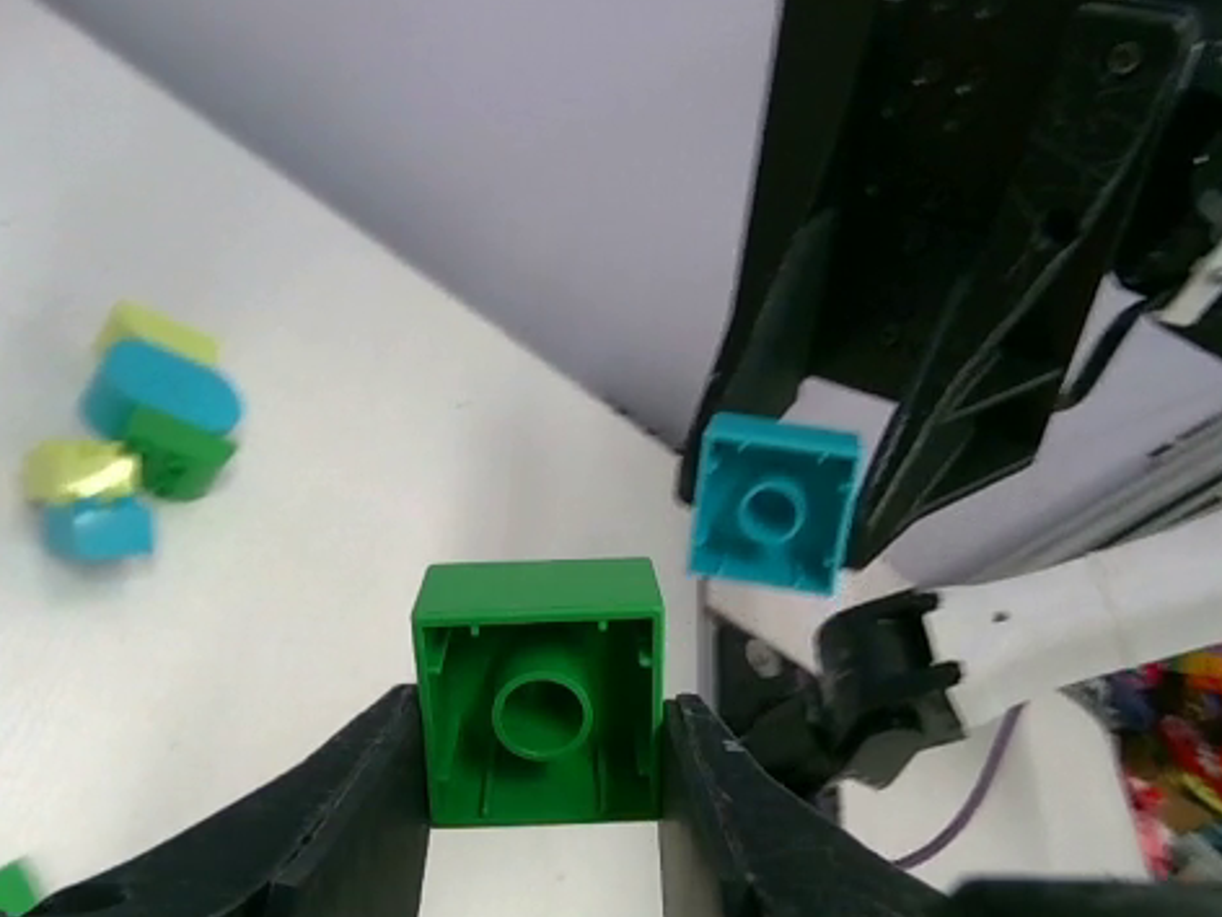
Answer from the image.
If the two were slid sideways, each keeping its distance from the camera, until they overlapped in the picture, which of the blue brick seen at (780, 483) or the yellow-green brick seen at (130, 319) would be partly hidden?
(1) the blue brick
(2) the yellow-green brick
(2) the yellow-green brick
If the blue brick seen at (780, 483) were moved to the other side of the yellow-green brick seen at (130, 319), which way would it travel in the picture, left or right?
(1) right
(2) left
(2) left
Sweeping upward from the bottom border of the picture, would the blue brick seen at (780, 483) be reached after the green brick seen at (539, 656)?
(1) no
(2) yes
(2) yes
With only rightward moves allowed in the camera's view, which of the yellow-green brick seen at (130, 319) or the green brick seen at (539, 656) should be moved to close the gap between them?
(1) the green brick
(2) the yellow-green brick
(2) the yellow-green brick
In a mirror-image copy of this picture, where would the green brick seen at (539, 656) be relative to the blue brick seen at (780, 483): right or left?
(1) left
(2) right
(2) right
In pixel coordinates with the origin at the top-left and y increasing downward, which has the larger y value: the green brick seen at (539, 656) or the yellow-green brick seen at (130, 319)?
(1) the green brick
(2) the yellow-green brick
(1) the green brick
